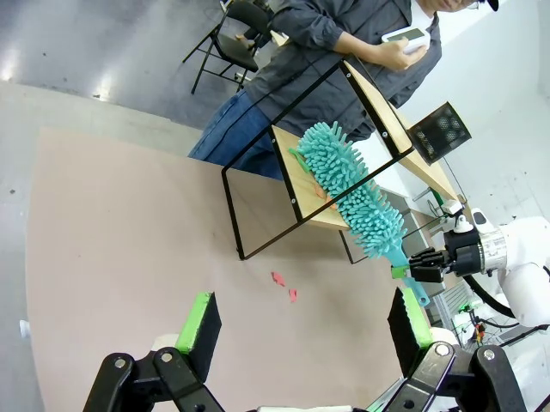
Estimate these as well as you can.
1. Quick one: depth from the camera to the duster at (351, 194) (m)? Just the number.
0.54
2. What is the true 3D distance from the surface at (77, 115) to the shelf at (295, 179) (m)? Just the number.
1.73
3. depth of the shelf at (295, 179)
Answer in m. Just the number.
0.52
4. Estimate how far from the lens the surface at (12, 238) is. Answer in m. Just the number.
0.99
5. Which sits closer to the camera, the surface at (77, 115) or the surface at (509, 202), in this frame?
surface at (77, 115)
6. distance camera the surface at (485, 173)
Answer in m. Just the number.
2.49
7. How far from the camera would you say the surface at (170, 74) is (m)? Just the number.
2.38
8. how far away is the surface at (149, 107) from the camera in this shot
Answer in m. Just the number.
2.02
